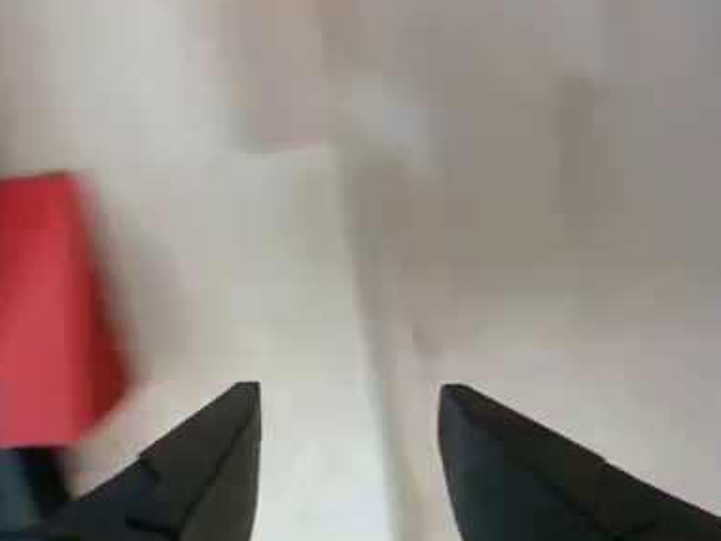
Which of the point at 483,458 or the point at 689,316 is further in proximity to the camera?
the point at 689,316

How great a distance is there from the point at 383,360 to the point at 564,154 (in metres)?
0.06

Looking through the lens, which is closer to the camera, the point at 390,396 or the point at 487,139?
the point at 487,139

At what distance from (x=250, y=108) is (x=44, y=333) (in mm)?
70

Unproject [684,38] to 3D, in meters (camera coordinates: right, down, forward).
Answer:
(0.056, -0.041, 0.116)

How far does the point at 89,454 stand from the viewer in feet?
0.54

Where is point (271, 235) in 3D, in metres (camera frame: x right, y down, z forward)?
(-0.020, -0.008, 0.137)

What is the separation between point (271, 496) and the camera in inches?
6.28

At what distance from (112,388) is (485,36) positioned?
11.1 cm

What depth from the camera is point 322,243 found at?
136mm

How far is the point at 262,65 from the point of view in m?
0.13

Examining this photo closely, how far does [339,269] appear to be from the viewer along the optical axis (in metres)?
0.14

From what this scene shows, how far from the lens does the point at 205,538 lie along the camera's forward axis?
0.06 meters

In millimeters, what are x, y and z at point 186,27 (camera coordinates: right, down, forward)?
(-36, -50, 126)

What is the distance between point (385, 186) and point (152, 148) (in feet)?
0.17

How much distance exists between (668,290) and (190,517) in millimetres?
107

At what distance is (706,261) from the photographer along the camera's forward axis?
0.13m

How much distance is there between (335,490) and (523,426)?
8.4 centimetres

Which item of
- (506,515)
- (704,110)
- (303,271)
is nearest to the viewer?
(506,515)

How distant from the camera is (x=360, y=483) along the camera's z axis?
0.505 ft

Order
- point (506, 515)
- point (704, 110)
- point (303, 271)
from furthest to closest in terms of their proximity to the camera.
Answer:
point (303, 271)
point (704, 110)
point (506, 515)

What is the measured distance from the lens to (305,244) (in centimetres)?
13.7
